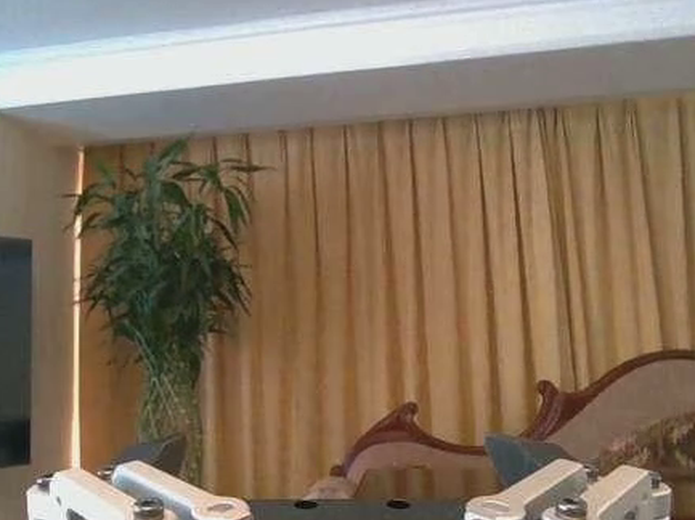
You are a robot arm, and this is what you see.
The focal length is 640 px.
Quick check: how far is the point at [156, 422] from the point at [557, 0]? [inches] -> 92.5 in
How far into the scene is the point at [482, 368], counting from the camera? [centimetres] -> 317.0 cm
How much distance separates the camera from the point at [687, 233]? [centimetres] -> 322.5 cm
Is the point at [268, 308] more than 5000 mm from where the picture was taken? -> no
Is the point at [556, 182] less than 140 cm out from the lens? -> no
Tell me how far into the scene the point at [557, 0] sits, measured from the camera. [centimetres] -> 258.5 cm
